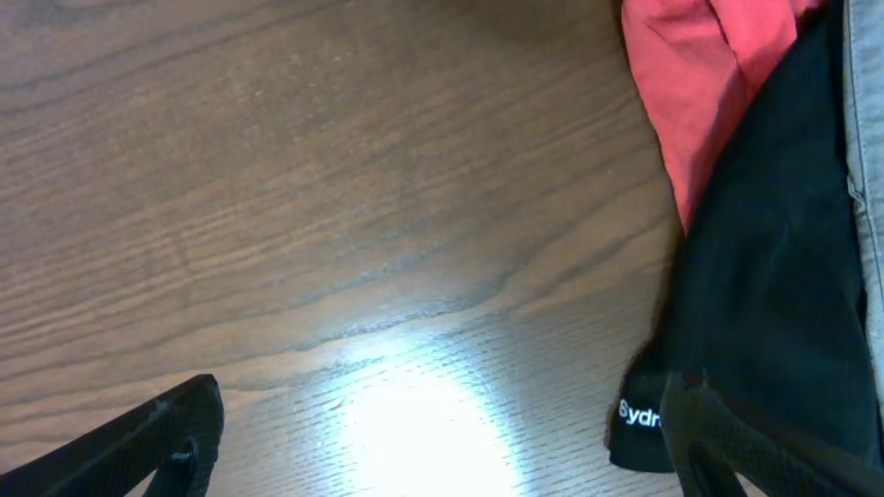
(1) What up/down adjustment of the end effector, in its own frame, centers it on the red-orange cloth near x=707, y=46?
a. 7 cm up
b. 7 cm down
Solution: a
(2) Must the jaws be moved left so they line up with the red-orange cloth?
a. No
b. Yes
Solution: a
(3) Please state the horizontal and vertical adjustment that aligns the gripper's axis with the white logo.
a. 12 cm right, 12 cm down
b. 12 cm left, 12 cm up
c. 12 cm right, 12 cm up
d. 12 cm left, 12 cm down
Solution: a
(4) what depth is the white logo at
a. 13 cm
b. 25 cm
c. 47 cm
d. 89 cm
Solution: b
(5) how far is the black garment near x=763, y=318 off the gripper centerline, left or right?
a. 17 cm left
b. 17 cm right
Solution: b
